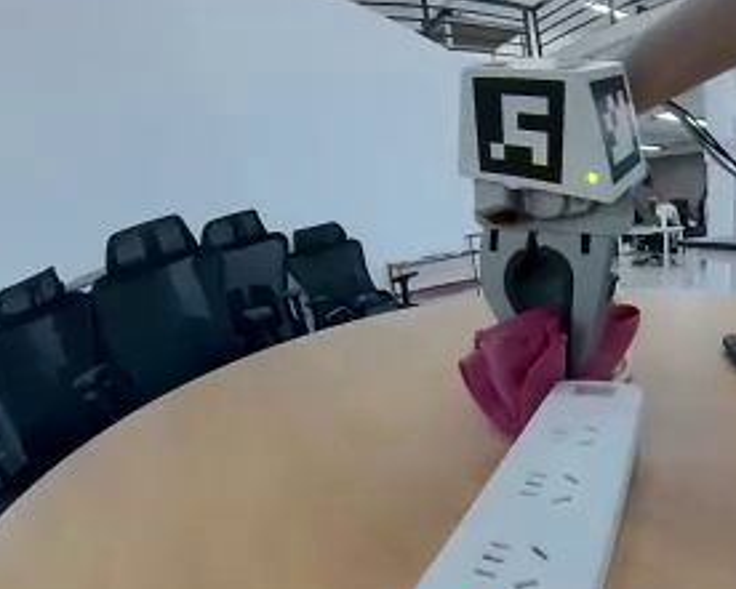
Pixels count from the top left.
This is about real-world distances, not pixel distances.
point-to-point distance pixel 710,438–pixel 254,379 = 0.49 m
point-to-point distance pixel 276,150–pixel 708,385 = 2.91 m
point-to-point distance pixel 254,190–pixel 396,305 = 1.25 m
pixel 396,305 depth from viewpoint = 2.27 m
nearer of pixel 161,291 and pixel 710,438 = pixel 710,438
